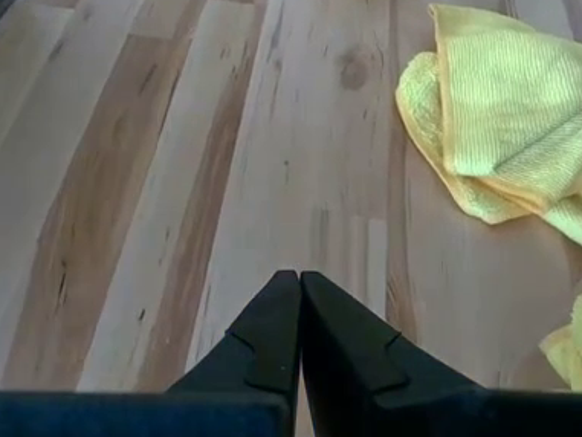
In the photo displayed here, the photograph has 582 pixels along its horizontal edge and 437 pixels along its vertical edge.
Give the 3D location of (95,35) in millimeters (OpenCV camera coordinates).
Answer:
(-131, -123, 321)

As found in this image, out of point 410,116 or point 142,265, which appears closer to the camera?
point 142,265

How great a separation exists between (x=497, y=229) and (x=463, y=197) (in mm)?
25

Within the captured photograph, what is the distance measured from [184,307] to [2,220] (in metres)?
0.107

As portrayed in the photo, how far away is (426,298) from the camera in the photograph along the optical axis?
24.6cm

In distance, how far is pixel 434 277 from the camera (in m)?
0.252

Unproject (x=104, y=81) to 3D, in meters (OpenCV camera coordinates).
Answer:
(-0.116, -0.085, 0.300)

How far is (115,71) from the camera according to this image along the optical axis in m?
0.306

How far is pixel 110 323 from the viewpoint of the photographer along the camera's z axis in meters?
0.223

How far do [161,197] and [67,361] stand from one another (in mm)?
93

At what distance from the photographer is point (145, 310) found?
0.228 m

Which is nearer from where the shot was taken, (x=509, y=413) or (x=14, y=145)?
(x=509, y=413)

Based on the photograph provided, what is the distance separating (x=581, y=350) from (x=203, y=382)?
0.159 meters

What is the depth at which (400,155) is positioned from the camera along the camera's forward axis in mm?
291

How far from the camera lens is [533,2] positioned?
0.380 metres

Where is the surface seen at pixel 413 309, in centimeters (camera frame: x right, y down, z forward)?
(5.8, 4.4, 24.2)

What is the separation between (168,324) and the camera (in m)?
0.226

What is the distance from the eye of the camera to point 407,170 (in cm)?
28.6

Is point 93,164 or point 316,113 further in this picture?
point 316,113

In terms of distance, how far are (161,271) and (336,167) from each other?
11.3 cm

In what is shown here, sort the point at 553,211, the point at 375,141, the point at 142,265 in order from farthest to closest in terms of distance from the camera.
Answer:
the point at 375,141, the point at 553,211, the point at 142,265

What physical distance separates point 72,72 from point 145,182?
0.100 m

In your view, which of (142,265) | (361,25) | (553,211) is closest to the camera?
(142,265)
